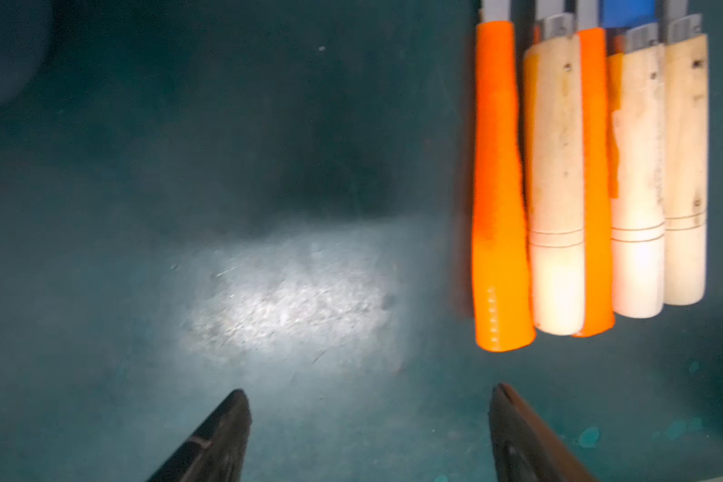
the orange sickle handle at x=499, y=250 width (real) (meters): 0.02
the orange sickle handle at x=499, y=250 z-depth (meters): 0.15
